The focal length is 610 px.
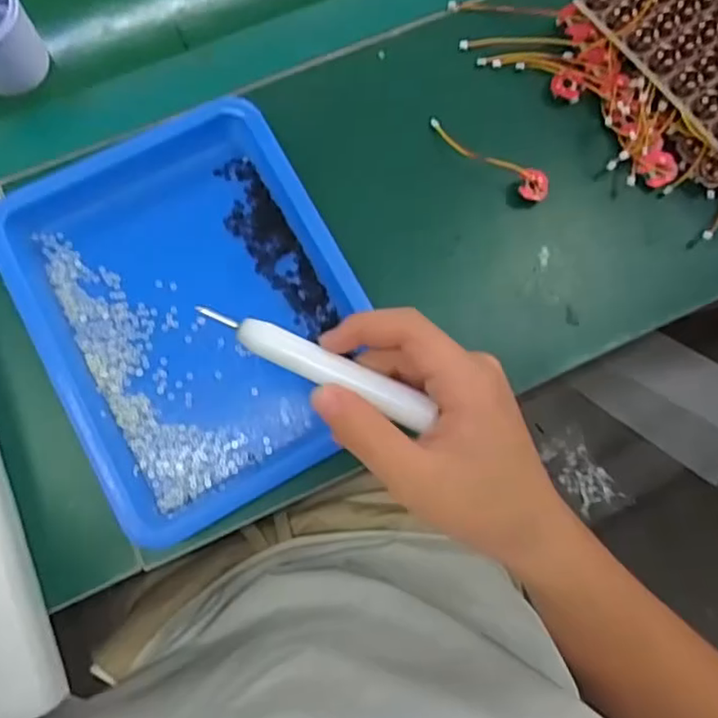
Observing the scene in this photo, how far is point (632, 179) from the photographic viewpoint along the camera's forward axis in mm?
385

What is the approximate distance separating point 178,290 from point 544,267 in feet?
0.751

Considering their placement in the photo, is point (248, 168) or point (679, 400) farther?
point (679, 400)

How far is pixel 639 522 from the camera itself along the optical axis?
106.9cm

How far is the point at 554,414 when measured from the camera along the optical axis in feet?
3.753

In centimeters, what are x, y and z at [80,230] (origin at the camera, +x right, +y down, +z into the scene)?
(-17.0, -7.9, 35.9)

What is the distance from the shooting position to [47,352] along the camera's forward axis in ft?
1.075

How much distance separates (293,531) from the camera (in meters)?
0.501

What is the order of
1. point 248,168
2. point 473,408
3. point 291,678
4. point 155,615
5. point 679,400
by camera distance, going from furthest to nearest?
point 679,400 > point 155,615 > point 248,168 > point 291,678 > point 473,408

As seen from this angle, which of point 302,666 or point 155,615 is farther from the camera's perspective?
point 155,615

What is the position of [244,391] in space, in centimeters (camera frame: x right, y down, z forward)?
(-6.8, 1.8, 35.6)

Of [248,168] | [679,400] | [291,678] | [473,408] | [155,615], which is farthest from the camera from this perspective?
[679,400]

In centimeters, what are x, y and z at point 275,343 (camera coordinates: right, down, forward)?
(-3.8, -0.7, 26.9)

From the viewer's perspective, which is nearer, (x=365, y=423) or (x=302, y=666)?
(x=365, y=423)

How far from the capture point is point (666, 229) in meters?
0.401

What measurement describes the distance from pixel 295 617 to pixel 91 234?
278 millimetres

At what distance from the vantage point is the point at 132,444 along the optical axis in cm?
34.3

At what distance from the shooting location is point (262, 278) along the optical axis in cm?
36.5

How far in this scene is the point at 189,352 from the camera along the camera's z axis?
0.355 meters

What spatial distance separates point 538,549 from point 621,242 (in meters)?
0.224

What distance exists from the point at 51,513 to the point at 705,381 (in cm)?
110.0

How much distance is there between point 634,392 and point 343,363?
3.472ft

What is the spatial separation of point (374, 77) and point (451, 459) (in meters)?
0.273
